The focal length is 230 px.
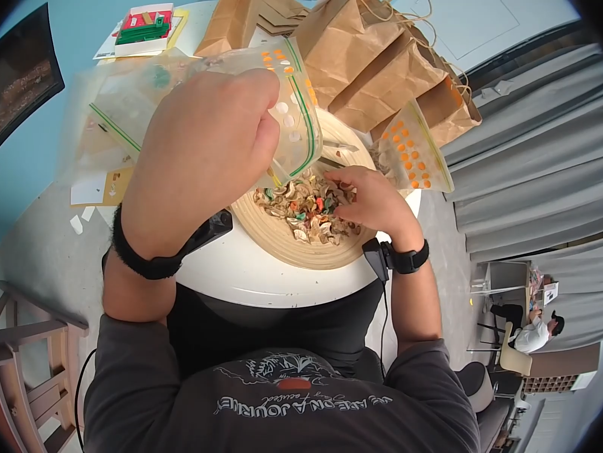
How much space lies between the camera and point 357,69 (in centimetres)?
34.4

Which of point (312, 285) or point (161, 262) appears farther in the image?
point (312, 285)

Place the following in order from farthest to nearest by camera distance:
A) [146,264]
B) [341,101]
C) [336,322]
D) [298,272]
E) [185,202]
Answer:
[336,322], [341,101], [298,272], [146,264], [185,202]

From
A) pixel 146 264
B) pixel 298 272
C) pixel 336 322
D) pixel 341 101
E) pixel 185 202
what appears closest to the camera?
pixel 185 202

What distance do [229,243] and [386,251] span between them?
9.05 inches

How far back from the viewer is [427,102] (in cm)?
36.5

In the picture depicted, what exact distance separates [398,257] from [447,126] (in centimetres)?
30.1

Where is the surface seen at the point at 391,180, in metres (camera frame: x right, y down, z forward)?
(0.179, -0.092, 0.432)

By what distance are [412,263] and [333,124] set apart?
29.2 cm

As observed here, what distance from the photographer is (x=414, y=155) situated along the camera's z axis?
378 millimetres

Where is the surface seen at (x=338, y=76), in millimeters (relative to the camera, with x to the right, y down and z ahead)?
(70, -278, 362)

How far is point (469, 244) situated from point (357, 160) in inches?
90.95

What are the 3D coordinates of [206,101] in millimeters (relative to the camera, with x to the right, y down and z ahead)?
(-48, -64, 99)

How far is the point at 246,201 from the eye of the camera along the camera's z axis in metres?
0.31

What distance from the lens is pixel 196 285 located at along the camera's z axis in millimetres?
286

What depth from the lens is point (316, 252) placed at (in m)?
0.35

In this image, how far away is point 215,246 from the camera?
0.31 metres

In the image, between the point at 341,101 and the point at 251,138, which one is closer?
the point at 251,138

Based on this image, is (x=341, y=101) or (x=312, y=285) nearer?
(x=312, y=285)

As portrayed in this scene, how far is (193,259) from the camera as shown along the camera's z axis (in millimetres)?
289

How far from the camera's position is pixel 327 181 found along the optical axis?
399mm

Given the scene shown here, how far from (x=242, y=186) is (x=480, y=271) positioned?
289.3 cm

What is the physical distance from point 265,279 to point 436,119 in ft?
1.41
